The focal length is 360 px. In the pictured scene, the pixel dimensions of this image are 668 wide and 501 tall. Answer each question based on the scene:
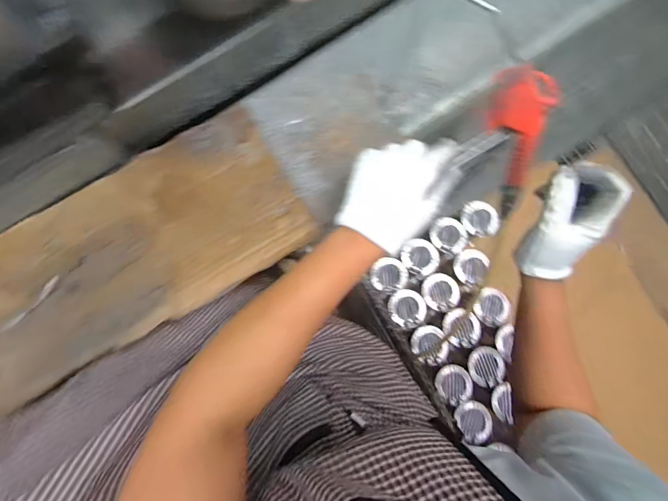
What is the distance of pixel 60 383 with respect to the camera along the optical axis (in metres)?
0.432

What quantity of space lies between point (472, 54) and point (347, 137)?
29.3 centimetres

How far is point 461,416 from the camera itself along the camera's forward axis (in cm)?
84.0

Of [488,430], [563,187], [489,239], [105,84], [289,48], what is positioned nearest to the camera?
[563,187]

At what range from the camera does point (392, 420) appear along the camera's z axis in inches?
18.61

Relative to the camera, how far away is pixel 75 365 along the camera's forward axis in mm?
430

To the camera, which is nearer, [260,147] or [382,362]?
[260,147]

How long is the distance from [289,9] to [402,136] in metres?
0.221

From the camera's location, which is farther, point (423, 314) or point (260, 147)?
point (423, 314)

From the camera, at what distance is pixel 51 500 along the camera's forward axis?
0.335 meters

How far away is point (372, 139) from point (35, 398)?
1.710ft

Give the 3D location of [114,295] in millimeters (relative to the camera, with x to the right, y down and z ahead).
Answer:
(-270, 55, 439)

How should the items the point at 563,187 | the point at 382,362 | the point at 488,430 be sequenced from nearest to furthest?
1. the point at 563,187
2. the point at 382,362
3. the point at 488,430

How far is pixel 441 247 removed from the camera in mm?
898

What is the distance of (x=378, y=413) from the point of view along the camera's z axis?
0.477 metres

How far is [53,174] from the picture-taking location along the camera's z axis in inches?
16.73

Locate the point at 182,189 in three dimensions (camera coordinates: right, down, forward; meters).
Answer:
(-0.193, -0.078, 0.456)

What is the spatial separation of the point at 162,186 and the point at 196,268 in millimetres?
115

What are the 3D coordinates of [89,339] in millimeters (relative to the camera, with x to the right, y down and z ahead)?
(-298, 109, 434)

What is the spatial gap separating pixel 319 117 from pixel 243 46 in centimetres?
13.4

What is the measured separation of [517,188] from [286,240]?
0.950 ft

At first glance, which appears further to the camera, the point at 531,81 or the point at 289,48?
the point at 289,48

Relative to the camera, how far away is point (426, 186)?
1.133ft
